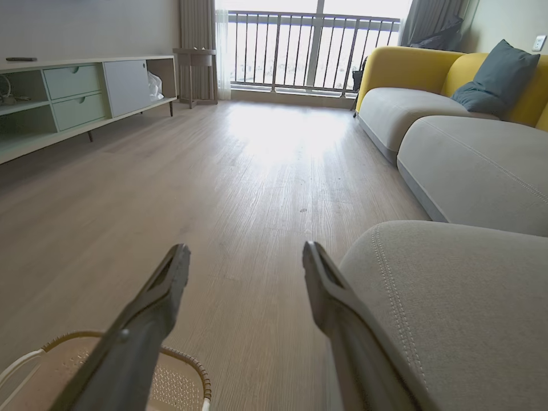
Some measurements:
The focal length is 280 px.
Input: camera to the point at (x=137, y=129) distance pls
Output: 207.3 centimetres
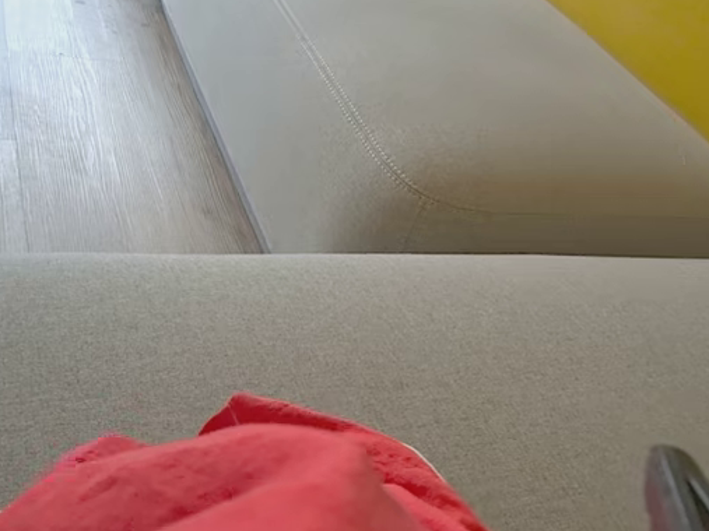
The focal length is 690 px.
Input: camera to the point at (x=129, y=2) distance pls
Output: 162.4 centimetres
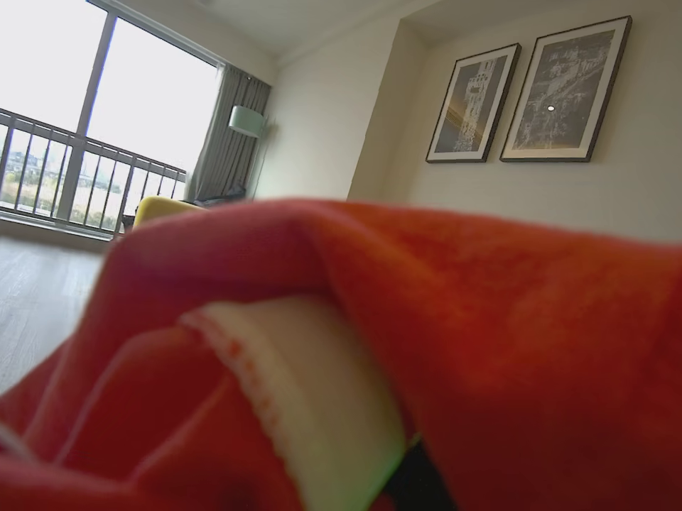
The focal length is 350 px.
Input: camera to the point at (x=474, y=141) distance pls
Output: 174.6 centimetres
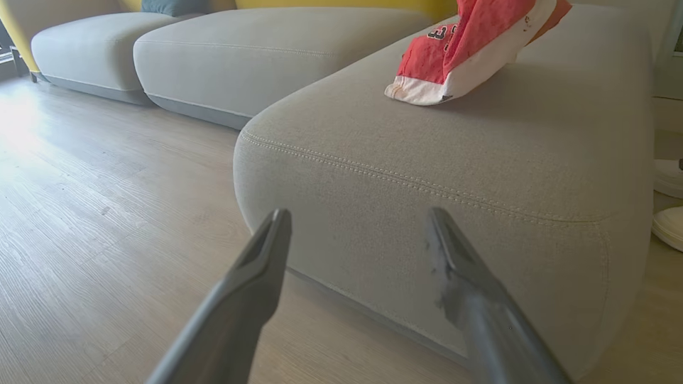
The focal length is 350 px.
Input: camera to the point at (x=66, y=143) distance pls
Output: 145.2 centimetres
